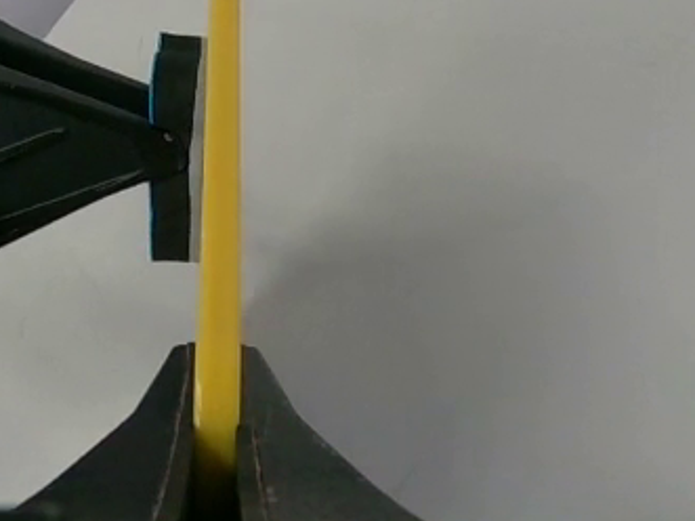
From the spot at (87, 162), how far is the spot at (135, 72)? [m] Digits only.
0.431

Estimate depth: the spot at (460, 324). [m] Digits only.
0.388

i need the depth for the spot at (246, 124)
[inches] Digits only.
21.5

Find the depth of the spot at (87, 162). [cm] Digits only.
24.9

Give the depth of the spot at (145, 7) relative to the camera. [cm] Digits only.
70.3

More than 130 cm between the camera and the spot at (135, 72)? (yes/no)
No

